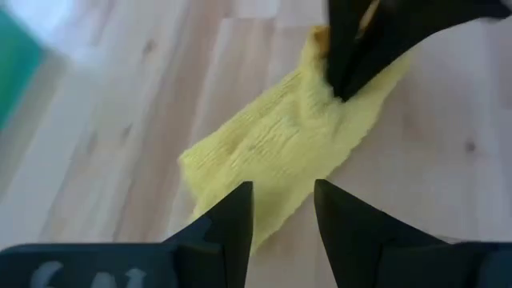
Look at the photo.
Your fingertips get to the teal basket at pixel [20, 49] if you move the hand 0.21 m to the left, 0.06 m up and 0.13 m forward.
